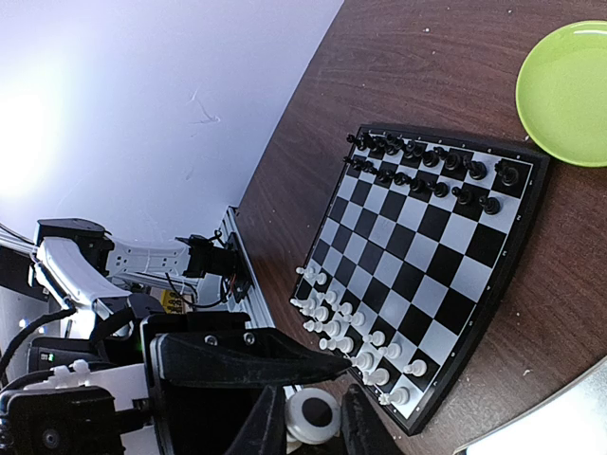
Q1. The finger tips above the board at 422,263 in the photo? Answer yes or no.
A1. No.

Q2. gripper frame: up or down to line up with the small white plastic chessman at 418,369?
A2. Move the gripper down.

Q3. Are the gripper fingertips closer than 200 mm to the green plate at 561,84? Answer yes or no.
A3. No.

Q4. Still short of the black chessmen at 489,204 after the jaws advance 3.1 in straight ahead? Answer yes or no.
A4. Yes.

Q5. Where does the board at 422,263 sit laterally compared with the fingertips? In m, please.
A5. My estimate is 0.109 m right.

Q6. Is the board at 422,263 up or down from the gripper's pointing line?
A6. Go down.

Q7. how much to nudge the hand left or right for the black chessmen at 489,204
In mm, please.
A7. It's 150 mm right.

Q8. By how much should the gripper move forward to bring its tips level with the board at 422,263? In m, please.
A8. 0.197 m ahead.

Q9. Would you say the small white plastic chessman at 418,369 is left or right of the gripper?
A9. Going by the photo, right.

